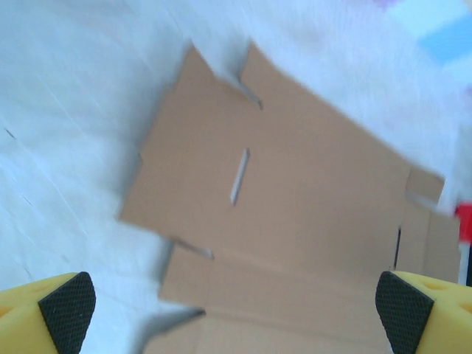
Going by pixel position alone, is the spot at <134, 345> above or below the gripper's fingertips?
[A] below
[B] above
[A] below

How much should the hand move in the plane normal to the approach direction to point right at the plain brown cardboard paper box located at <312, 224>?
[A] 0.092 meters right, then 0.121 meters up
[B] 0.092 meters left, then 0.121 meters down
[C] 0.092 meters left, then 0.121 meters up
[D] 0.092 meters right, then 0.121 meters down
[D] 0.092 meters right, then 0.121 meters down

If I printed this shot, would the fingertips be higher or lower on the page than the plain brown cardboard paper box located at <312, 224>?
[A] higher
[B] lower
[B] lower

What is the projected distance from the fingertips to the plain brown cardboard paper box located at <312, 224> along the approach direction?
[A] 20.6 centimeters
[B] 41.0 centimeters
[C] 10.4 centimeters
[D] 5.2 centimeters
[A] 20.6 centimeters

